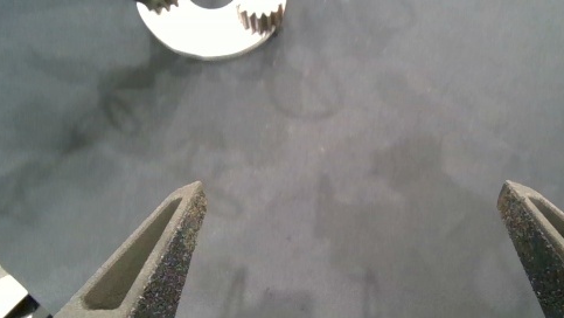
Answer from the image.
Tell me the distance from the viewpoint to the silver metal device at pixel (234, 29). Estimated at 34.4 centimeters.
